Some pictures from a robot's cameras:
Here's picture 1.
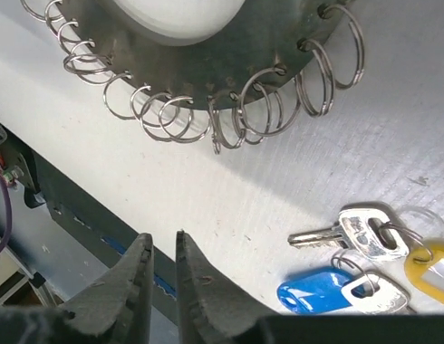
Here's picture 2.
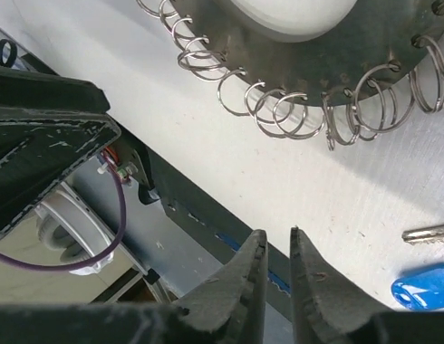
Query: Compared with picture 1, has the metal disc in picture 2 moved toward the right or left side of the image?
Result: Right
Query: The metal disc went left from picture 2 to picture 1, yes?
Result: Yes
